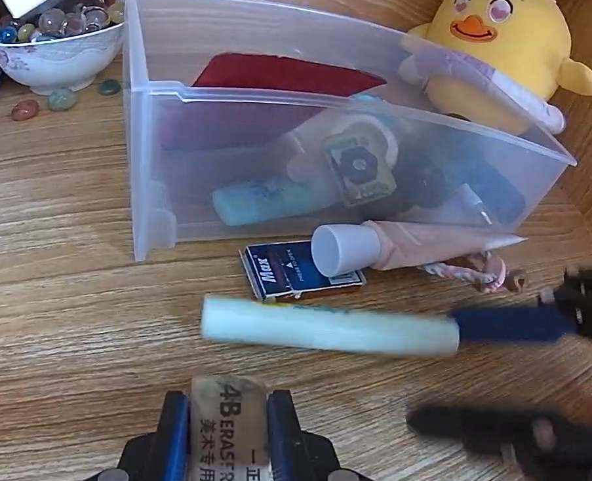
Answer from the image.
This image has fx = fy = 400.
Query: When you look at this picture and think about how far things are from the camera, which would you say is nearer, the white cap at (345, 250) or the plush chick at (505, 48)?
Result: The white cap
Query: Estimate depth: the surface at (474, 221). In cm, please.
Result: Approximately 23.4 cm
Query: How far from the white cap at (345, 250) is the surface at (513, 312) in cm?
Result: Approximately 7.8 cm
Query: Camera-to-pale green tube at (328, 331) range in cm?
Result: Approximately 14.5 cm
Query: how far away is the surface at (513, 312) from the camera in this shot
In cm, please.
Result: Approximately 15.2 cm
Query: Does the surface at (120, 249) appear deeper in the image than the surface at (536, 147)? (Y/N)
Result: N
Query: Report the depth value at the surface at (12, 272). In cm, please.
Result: Approximately 13.5 cm
